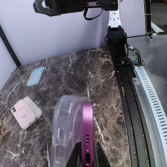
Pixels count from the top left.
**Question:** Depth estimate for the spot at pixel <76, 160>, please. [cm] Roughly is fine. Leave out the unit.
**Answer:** 6

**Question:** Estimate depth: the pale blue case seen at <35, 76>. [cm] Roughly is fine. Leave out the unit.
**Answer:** 64

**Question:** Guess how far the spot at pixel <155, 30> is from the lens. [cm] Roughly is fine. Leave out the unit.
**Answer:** 235

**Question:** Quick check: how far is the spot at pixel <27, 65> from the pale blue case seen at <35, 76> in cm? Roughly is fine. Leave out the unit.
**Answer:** 24

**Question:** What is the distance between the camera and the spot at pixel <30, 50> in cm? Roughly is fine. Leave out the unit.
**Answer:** 83

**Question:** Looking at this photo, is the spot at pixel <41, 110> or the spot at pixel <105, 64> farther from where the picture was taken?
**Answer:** spot at pixel <105, 64>

